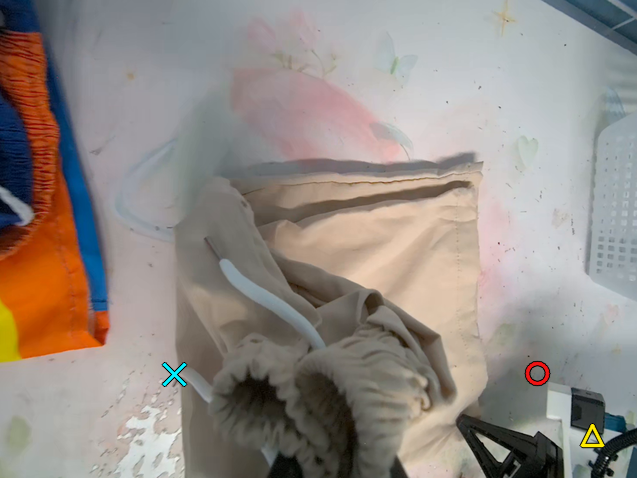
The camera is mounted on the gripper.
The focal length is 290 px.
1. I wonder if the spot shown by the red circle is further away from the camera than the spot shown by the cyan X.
yes
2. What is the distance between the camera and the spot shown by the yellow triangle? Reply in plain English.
The spot shown by the yellow triangle sits about 0.251m away.
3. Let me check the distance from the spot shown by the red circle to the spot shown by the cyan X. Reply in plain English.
Estimated: 0.477m.
